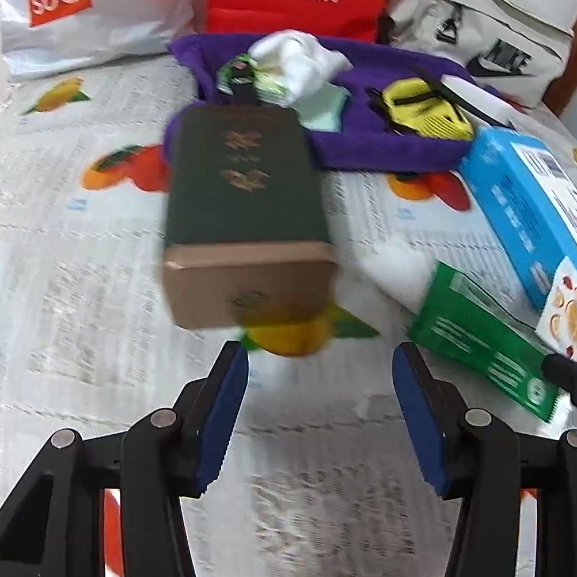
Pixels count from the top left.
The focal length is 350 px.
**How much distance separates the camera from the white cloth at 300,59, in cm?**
24.2

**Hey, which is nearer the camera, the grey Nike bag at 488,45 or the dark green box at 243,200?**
dark green box

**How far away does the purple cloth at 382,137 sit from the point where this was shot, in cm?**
25.6

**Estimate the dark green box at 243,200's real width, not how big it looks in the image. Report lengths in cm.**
7.4

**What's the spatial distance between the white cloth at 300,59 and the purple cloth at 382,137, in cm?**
8.9

